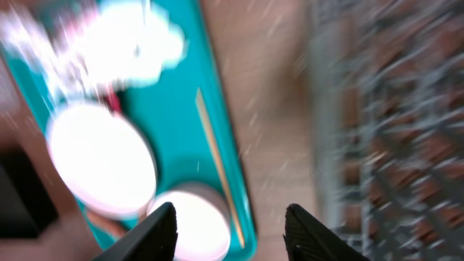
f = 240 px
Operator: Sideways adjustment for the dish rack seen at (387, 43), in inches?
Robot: right by 5.8
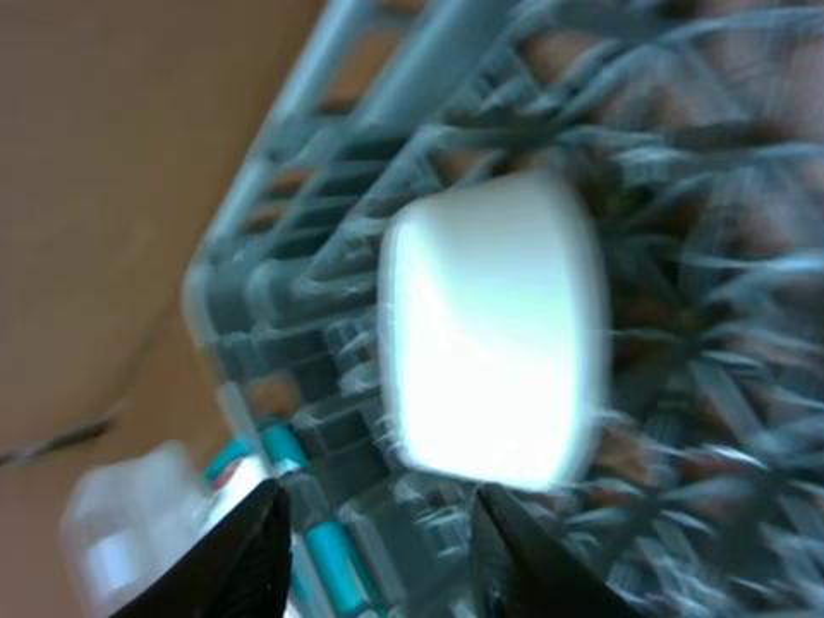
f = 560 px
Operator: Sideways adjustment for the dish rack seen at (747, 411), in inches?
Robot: right by 5.5
